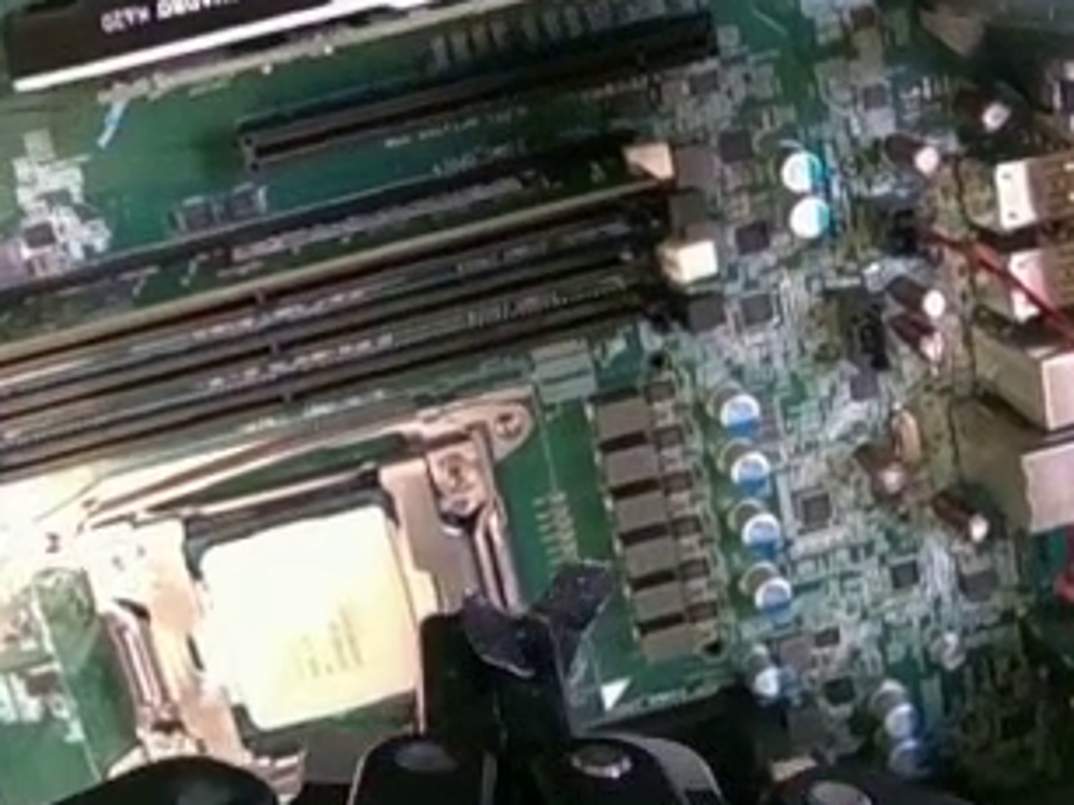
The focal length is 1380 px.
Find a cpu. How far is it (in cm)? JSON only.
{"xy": [306, 614], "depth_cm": 27.3}
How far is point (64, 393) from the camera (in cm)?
26.3
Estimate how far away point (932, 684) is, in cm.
30.0
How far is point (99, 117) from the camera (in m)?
0.256
